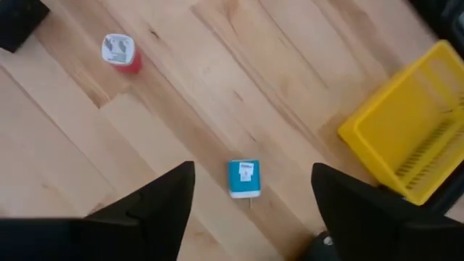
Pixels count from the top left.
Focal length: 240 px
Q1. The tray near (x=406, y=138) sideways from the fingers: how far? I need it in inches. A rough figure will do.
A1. right: 9 inches

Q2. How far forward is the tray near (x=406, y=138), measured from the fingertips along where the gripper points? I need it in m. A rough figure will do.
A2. 0.20 meters

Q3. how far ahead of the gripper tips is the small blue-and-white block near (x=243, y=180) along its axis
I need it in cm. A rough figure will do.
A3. 12 centimeters

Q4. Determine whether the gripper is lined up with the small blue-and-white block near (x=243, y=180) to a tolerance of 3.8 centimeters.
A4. no

